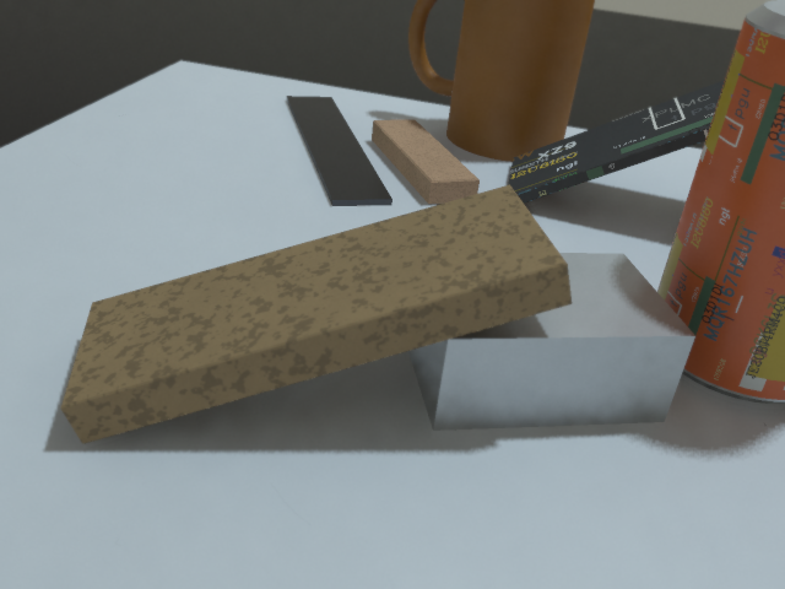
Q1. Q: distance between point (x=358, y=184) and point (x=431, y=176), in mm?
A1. 37

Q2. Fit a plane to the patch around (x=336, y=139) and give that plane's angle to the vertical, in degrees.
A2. 90

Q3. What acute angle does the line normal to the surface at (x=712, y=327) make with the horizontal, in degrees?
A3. 0

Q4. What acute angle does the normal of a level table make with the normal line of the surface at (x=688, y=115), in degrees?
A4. 31

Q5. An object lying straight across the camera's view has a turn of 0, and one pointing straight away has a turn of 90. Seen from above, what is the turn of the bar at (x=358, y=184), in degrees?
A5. 75

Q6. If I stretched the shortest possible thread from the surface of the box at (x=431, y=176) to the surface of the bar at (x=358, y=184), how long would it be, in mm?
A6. 10

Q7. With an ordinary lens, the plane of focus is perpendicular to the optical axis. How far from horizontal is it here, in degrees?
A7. 59

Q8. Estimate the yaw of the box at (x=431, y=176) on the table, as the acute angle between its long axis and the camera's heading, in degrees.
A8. 23

